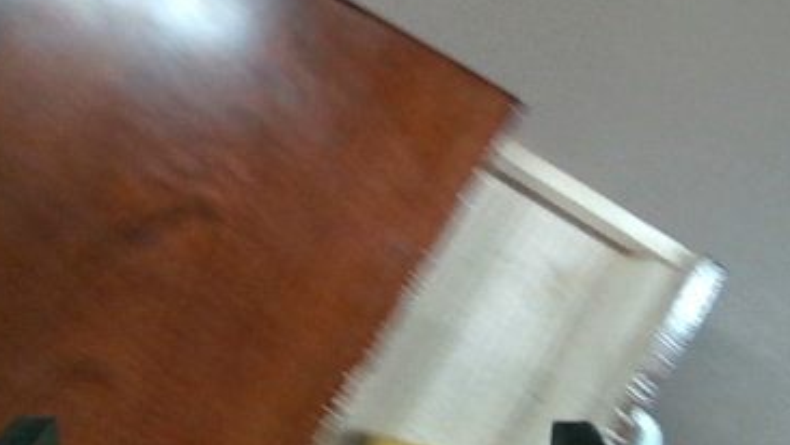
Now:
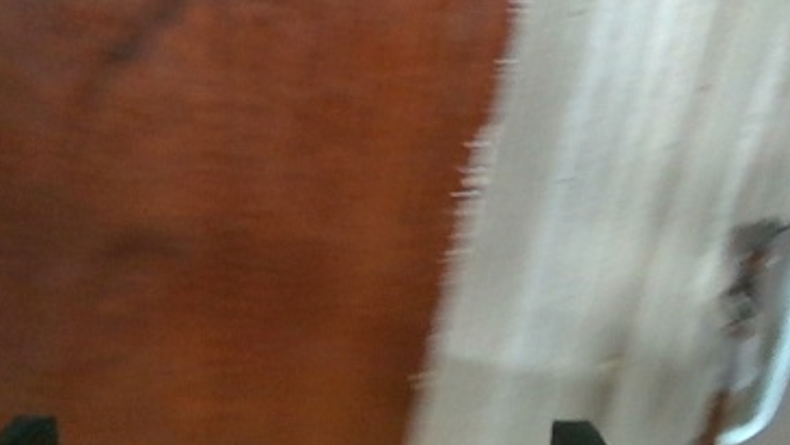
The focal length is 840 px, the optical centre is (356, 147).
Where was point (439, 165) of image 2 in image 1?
[319, 384]
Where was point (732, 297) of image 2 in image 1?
out of view
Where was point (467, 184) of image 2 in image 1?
[334, 404]
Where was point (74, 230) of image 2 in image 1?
[47, 346]
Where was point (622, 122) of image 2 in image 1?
[471, 402]
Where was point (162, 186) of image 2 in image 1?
[123, 336]
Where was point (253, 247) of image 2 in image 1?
[170, 402]
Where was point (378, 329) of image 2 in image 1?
out of view
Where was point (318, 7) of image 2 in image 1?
[276, 250]
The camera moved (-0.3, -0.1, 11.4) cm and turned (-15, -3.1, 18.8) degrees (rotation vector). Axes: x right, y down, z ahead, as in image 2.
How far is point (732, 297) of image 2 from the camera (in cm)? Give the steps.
Same point in image 1: out of view, so can't triangulate
Depth by eye ≈ 30.9 cm
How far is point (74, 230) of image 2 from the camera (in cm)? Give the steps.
Same point in image 1: (47, 346)
Lens distortion: small
Without the rotation = (47, 346) rotated by (15, 3.1, -18.8) degrees = (149, 201)
Shift in x = 149 - 74 = 75 px
Pixels from centre = 149 - 356 = -207 px
Depth = (focal length × move right - pixels from centre × move ahead) / shift = (840 × (-0.3) - (-207) × 11.4) / 75 = (-252 - (-2359.8)) / 75 = 2107.8 / 75 = 28.1 cm
